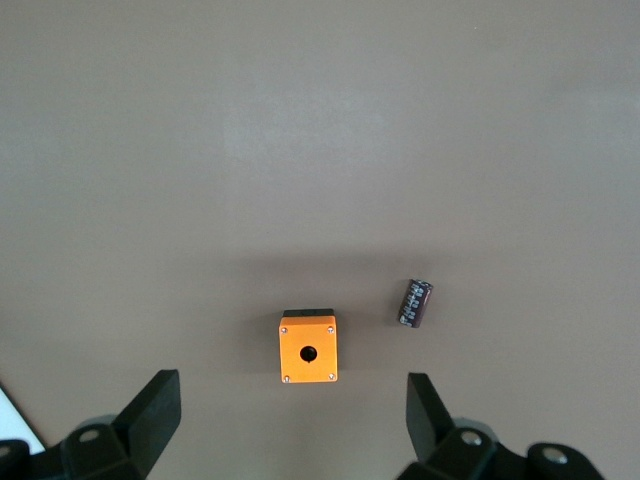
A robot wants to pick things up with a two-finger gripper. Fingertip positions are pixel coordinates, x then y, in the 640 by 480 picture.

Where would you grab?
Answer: [[275, 345], [342, 342]]

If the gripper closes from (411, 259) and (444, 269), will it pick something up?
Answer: No

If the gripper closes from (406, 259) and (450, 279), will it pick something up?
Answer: No

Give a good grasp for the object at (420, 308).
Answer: [[397, 295], [429, 306]]

